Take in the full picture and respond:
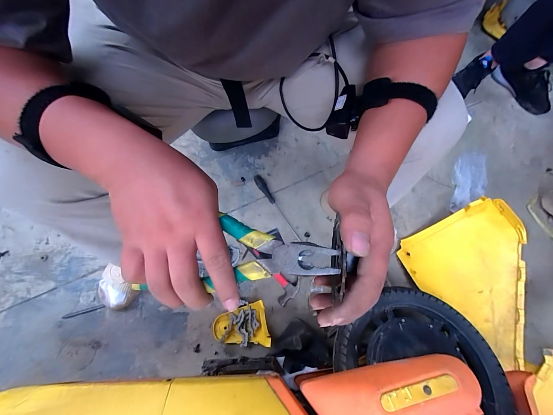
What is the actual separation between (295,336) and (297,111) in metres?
0.574

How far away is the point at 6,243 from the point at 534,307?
167.0cm

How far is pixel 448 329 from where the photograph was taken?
605 millimetres

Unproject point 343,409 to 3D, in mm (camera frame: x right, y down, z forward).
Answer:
(121, 362, 429)

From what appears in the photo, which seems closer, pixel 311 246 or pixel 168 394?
pixel 311 246

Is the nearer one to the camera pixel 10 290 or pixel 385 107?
pixel 385 107

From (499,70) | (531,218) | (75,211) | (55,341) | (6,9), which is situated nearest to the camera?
(6,9)

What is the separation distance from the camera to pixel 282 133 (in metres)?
0.912

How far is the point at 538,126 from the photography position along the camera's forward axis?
95.5 centimetres

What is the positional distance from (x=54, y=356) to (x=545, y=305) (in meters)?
1.469

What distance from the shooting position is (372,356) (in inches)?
22.01

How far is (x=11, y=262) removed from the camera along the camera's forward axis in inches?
28.27

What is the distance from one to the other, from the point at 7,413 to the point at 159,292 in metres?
0.476

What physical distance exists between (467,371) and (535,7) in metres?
1.062

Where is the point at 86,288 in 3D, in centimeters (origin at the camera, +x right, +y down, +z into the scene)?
(-56.5, 24.1, 71.2)

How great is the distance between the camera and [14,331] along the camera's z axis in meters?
0.669

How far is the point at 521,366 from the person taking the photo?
580mm

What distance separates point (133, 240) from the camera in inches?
8.08

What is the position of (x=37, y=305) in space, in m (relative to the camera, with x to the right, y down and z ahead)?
(-0.687, 0.280, 0.686)

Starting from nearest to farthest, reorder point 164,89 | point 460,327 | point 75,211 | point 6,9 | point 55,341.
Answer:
1. point 6,9
2. point 75,211
3. point 164,89
4. point 460,327
5. point 55,341

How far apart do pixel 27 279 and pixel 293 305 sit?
31.00 inches

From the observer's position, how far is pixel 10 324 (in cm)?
66.9
